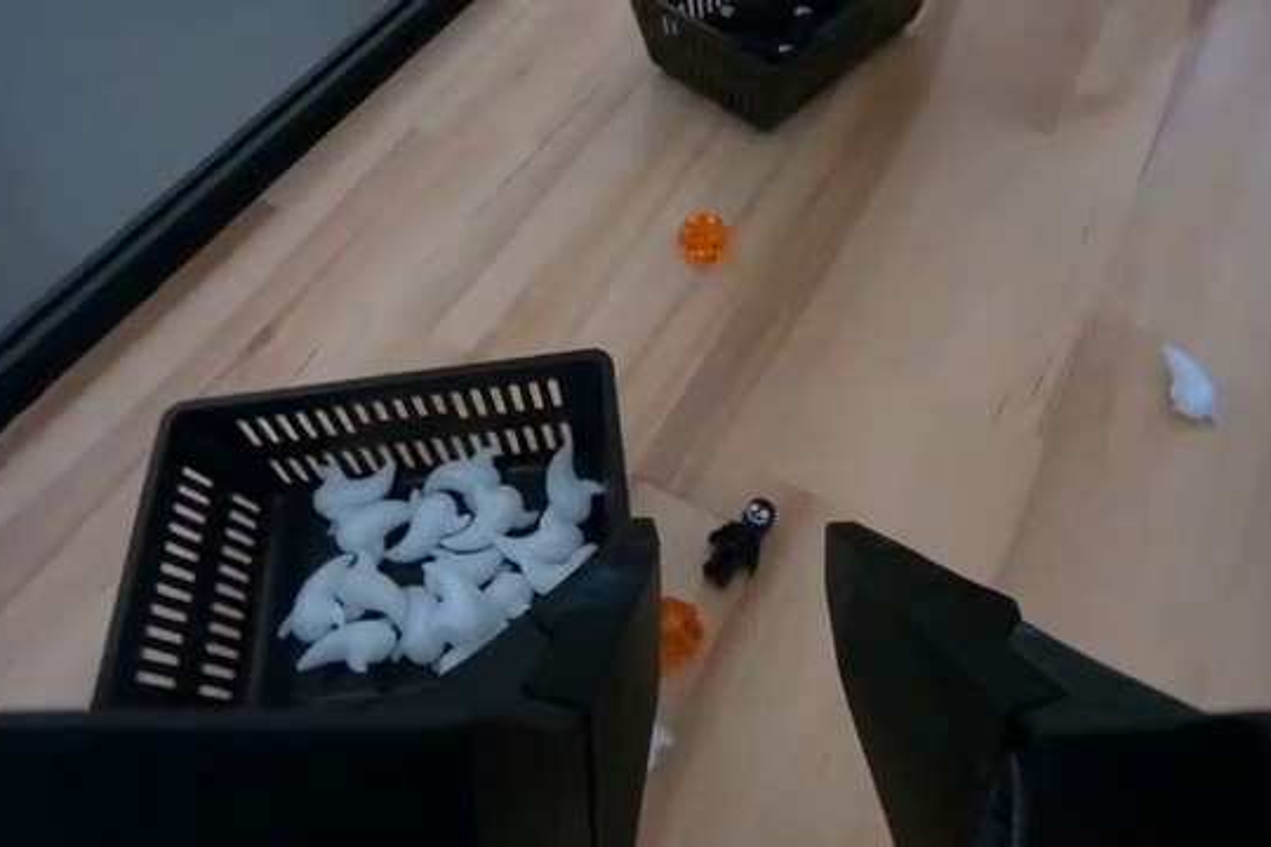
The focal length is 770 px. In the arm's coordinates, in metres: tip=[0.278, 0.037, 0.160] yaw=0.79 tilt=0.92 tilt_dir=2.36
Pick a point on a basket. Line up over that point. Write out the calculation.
Basket: pixel (761, 90)
Going straight down, the gripper lands at: (724, 764)
Error right in the image ≈ 0.024 m
Error up in the image ≈ 0.291 m
Image right, in the arm's axes = (cos(yaw), sin(yaw)) = (cos(0.79), sin(0.79)) = (0.704, 0.710)
Image up, in the arm's axes = (-sin(yaw), cos(yaw)) = (-0.710, 0.704)
Move = error right × image right + error up × image up = 0.024 × (0.704, 0.710) + 0.291 × (-0.710, 0.704) = (-0.190, 0.222) m
Goal = tip + move = (0.278, 0.037) + (-0.190, 0.222) = (0.088, 0.259) m
Distance to move = √((-0.190)² + 0.222²) = 0.292 m
Lined up before moving (within 0.02 m)? 0.292 ≥ 0.02, so no
